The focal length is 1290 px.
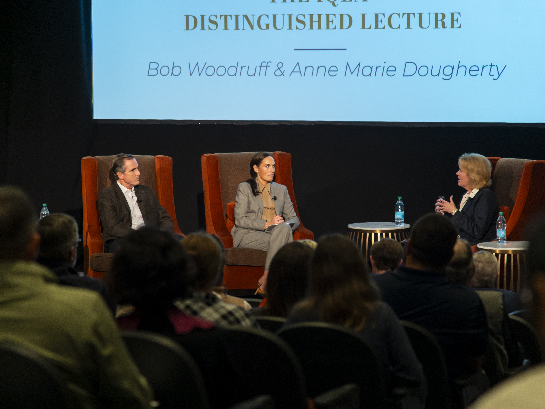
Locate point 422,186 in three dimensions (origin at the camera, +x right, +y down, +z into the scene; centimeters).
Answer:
(135, -16, 1163)

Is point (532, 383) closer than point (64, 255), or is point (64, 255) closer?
point (532, 383)

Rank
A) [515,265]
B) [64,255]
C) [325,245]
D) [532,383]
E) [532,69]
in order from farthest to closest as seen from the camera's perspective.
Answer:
[532,69] > [515,265] > [64,255] > [325,245] > [532,383]

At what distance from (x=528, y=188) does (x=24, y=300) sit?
24.5 ft

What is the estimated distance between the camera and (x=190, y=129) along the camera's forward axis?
11.7m

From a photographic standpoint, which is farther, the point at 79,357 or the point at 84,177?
the point at 84,177

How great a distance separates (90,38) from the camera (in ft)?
37.5

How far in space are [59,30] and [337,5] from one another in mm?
2410

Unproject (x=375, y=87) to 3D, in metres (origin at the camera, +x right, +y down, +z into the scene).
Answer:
(0.90, -1.02, 11.20)

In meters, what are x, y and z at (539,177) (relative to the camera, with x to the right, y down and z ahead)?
(1.97, -0.20, 9.52)

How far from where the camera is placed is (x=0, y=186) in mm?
2685

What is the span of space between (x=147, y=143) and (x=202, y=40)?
111 centimetres

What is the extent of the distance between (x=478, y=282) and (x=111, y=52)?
22.0 ft

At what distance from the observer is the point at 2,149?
1140cm

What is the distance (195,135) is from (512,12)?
3.02 metres

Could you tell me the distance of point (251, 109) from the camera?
449 inches

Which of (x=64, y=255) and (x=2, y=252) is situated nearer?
(x=2, y=252)

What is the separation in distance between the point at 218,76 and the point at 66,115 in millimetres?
1382

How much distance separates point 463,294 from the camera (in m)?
4.04

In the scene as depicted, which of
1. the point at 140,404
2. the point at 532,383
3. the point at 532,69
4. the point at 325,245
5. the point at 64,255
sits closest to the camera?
the point at 532,383

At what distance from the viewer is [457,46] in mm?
10963

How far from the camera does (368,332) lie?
139 inches

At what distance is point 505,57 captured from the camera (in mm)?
10908
